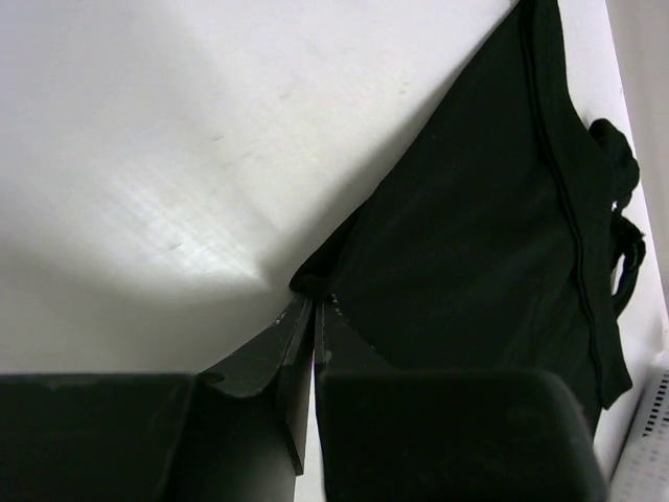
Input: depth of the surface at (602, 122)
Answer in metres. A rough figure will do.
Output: ~0.32 m
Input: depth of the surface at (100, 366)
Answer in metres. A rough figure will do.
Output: ~0.11 m
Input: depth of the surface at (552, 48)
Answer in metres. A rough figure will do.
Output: ~0.25 m
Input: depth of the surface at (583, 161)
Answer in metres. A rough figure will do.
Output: ~0.29 m
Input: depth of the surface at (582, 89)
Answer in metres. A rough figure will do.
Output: ~0.30 m
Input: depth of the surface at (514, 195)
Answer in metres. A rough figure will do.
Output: ~0.25 m
